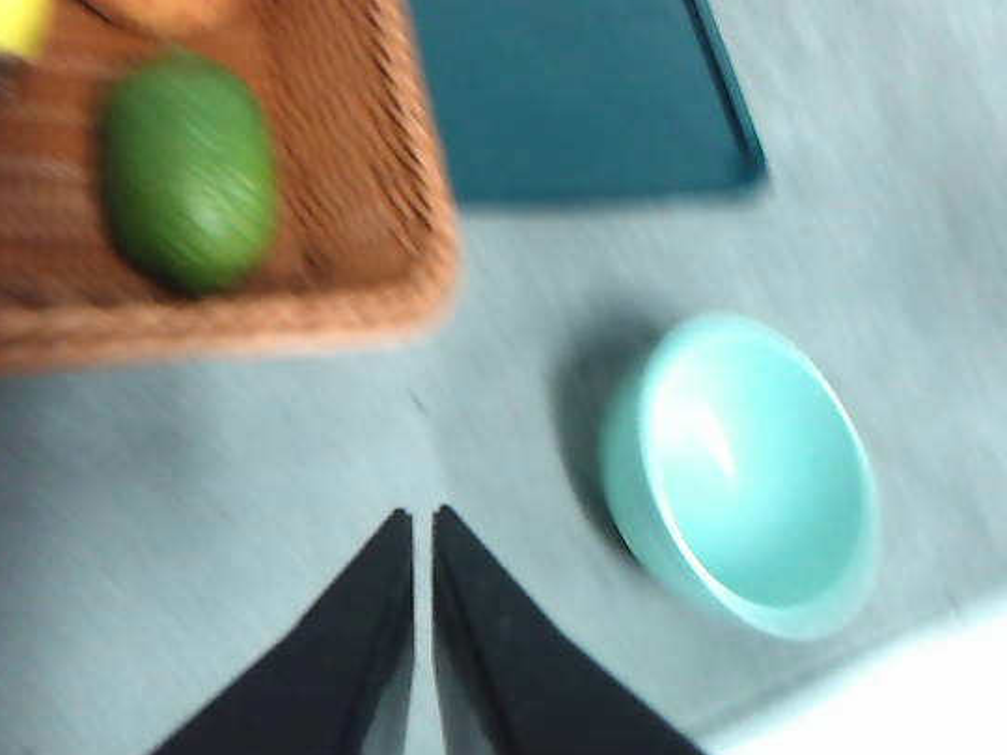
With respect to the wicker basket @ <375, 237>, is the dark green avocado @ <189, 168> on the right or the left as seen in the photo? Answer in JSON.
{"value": "left"}
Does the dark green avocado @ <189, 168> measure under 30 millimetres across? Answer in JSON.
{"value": false}
